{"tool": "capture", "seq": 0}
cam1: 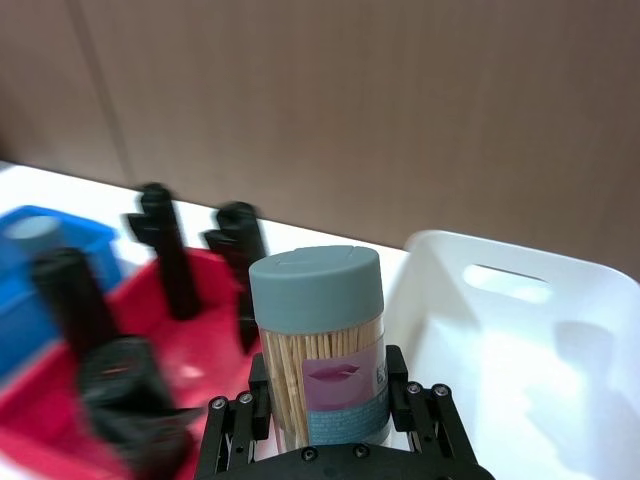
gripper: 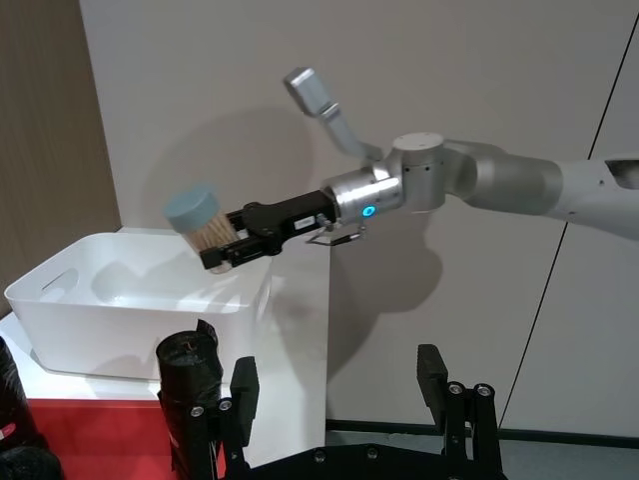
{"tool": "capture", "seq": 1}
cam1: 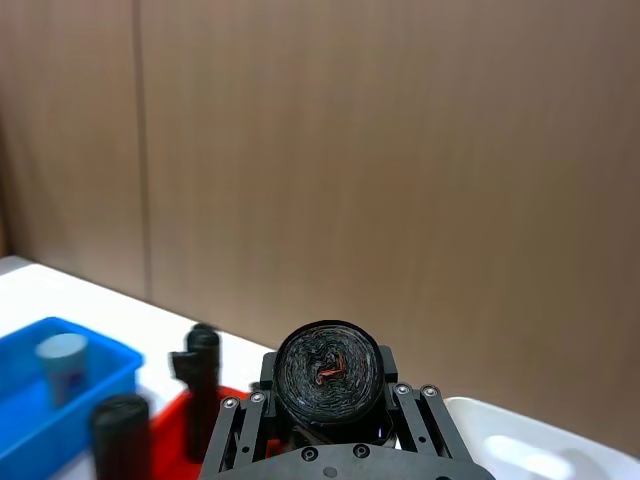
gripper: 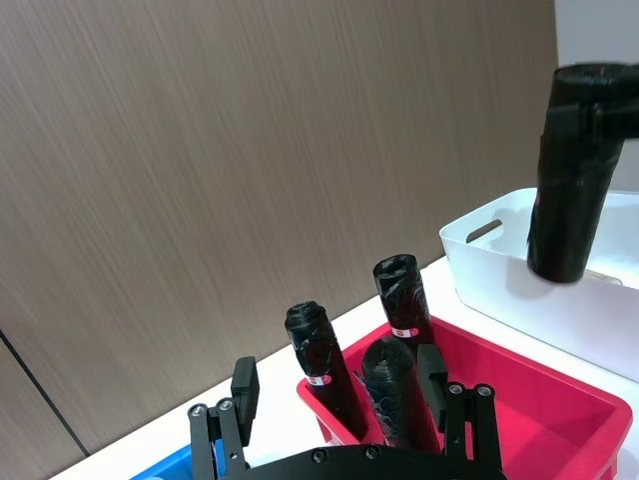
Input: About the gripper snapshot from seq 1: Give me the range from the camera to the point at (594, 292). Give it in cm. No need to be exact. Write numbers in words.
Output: Thirty-six centimetres
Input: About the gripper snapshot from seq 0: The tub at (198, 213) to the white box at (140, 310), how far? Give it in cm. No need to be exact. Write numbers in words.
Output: Fifteen centimetres
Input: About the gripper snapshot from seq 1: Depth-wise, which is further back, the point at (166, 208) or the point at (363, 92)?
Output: The point at (363, 92)
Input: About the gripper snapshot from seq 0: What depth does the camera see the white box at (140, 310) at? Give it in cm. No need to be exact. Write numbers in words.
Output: Forty-three centimetres
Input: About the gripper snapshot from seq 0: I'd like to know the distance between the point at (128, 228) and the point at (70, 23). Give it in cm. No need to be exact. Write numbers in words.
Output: Forty-two centimetres
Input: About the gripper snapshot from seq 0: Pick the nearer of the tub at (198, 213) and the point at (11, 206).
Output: The tub at (198, 213)
